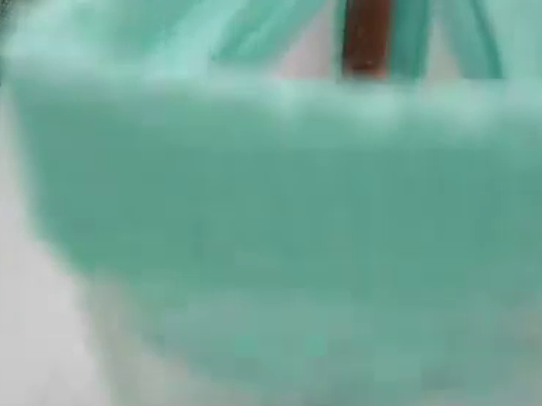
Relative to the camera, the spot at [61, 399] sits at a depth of 0.253 m.
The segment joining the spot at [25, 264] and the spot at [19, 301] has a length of 0.022 m.
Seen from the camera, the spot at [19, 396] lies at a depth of 0.258 m.
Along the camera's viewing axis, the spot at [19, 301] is 0.293 m out.
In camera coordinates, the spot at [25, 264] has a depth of 0.309 m.
